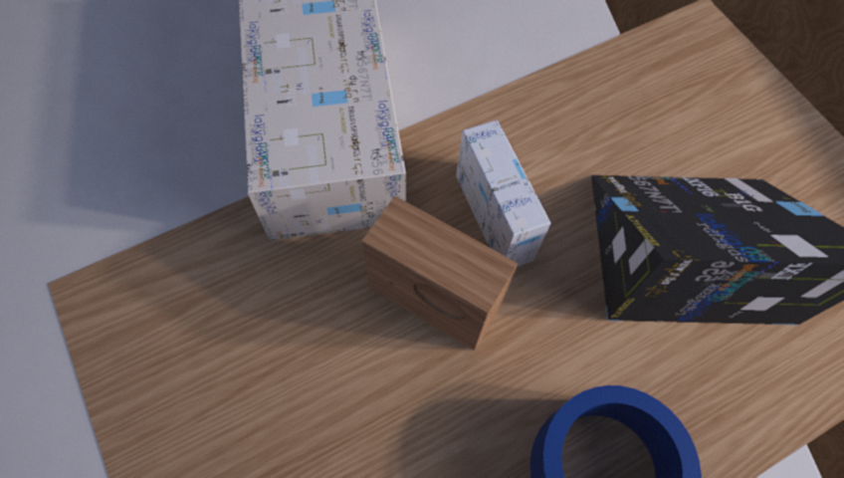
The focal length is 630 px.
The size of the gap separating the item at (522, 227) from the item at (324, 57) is 49 mm.
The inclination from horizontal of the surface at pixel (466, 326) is 90 degrees.
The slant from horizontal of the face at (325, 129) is 0 degrees.
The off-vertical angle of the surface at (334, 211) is 0 degrees.
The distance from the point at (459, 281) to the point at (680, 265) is 136 mm.
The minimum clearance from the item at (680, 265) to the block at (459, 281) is 83 mm.
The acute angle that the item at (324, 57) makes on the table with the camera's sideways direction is 81 degrees.
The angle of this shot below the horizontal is 65 degrees.
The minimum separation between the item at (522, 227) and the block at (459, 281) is 26 mm.
